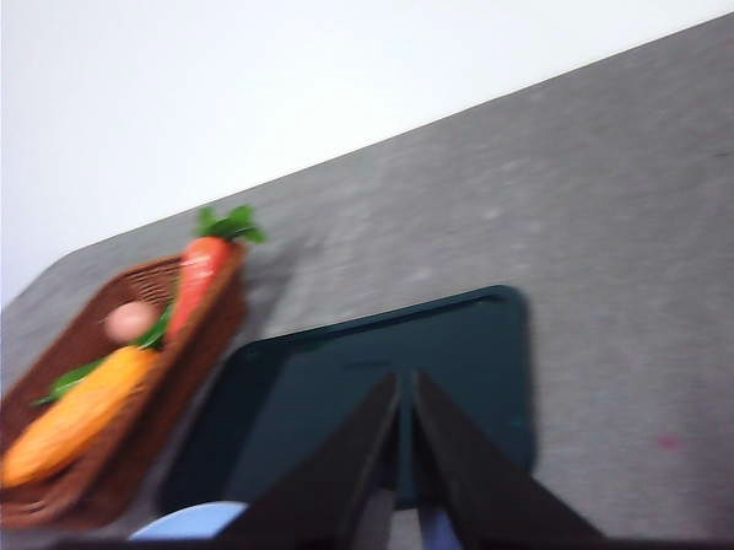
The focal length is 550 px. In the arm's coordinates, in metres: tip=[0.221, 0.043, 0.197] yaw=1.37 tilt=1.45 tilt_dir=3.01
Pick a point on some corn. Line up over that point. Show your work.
Corn: at (74, 419)
Where the gripper would land: below the image
Offset right in the image ≈ -0.344 m
Offset up in the image ≈ 0.226 m
Image right, in the arm's axes = (cos(yaw), sin(yaw)) = (cos(1.37), sin(1.37)) = (0.199, 0.980)
Image up, in the arm's axes = (-sin(yaw), cos(yaw)) = (-0.980, 0.199)
Move = offset right × image right + offset up × image up = -0.344 × (0.199, 0.980) + 0.226 × (-0.980, 0.199) = (-0.290, -0.292) m
New position = tip + move = (0.221, 0.043) + (-0.290, -0.292) = (-0.069, -0.249) m
Length of the move = √((-0.290)² + (-0.292)²) = 0.412 m
Lined up to begin with (within 0.02 m)? 0.412 ≥ 0.02, so no
